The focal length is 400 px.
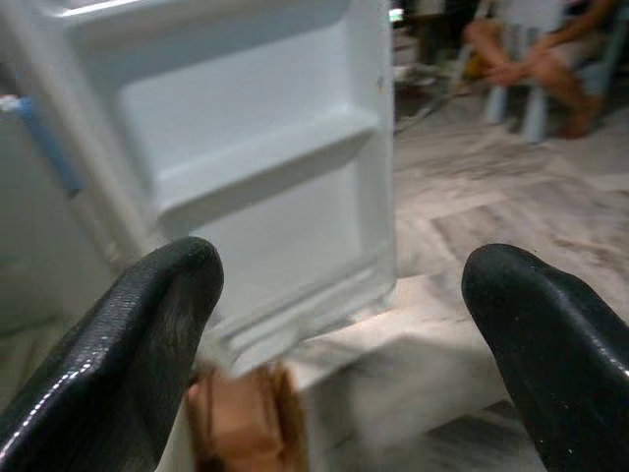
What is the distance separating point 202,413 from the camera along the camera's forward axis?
71.5 cm

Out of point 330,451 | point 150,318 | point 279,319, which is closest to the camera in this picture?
point 150,318

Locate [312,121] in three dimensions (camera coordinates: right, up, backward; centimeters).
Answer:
(-0.9, 15.2, -53.9)

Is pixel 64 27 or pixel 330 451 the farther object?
pixel 330 451

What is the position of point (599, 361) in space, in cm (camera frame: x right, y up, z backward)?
(4.3, -1.9, -6.2)

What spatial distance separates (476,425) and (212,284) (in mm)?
924

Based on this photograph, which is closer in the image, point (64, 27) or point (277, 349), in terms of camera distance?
point (64, 27)

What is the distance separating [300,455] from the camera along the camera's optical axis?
0.80 m

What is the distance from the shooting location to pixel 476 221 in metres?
1.33

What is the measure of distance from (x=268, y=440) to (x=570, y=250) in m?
1.00

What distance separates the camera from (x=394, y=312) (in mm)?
1069

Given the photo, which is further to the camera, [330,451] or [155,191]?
[330,451]

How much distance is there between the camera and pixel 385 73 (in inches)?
19.92

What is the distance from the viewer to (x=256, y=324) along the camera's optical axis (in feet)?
2.10

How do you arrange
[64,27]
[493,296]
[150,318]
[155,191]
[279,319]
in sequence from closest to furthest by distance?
[150,318]
[493,296]
[64,27]
[155,191]
[279,319]

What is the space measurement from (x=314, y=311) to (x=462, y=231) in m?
0.79

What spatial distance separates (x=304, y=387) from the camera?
934 mm

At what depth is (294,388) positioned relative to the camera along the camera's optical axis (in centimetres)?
93.3

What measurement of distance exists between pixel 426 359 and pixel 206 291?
946 millimetres

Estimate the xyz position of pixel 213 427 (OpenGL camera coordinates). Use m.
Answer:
(-0.182, -0.335, -0.695)

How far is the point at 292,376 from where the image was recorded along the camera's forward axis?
0.96m

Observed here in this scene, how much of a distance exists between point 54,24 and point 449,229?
118.1 centimetres
